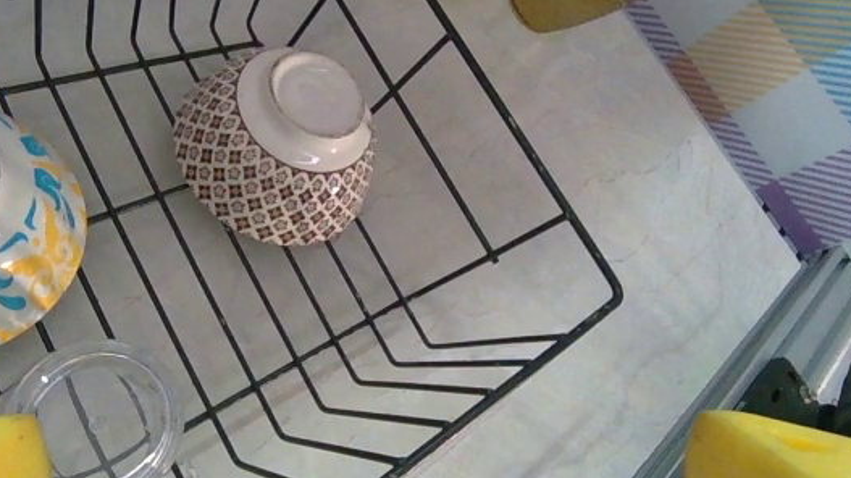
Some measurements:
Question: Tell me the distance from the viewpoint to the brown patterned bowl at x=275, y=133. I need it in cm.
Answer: ~30.8 centimeters

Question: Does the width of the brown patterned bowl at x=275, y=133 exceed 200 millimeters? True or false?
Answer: false

